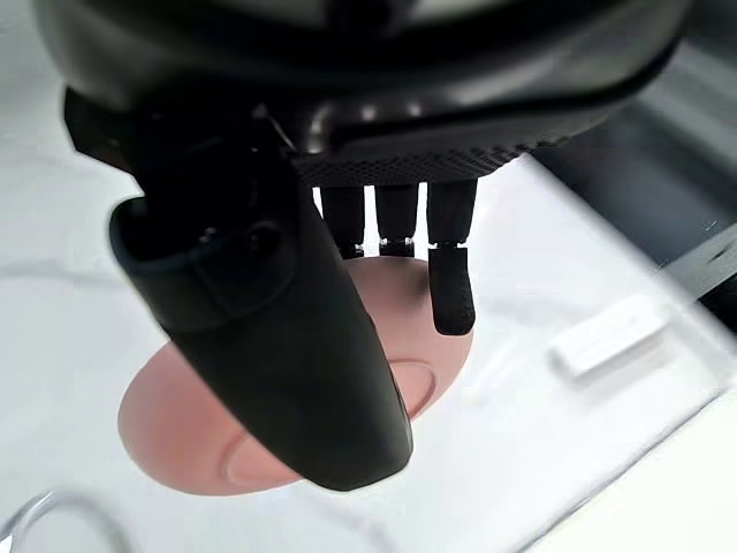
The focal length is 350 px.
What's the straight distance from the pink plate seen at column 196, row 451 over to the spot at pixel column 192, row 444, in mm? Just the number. 4
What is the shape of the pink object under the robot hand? Rounded oval
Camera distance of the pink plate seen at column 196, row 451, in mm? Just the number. 132
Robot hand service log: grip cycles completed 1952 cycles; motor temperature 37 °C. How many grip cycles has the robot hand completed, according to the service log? The robot hand has completed 1952 cycles.
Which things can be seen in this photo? A black robotic hand, a pink rounded object, a white surface, a small white block-like item and part of a clear, curved object.
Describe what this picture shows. A black robotic hand reaches over a smooth pink object resting on a white surface with faint grey marks.
